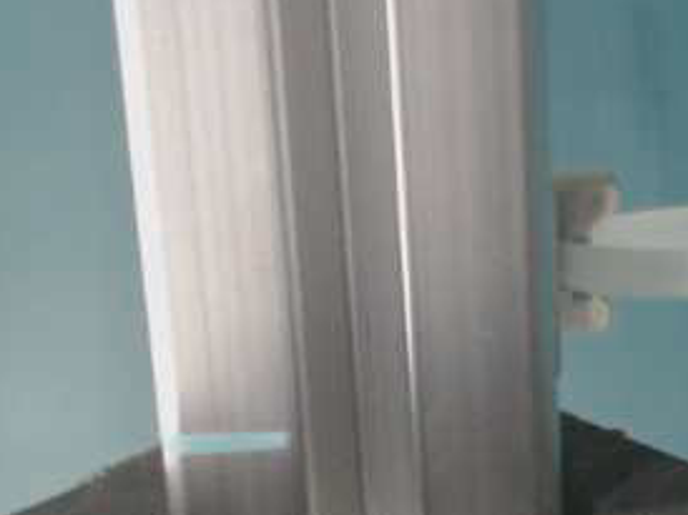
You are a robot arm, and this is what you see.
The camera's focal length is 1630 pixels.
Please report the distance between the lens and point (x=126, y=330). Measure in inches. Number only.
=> 17.4
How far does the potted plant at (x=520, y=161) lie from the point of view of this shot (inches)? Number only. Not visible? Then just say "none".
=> none
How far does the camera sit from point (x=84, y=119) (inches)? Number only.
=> 16.9
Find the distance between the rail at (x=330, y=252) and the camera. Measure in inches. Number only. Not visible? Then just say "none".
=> 4.4
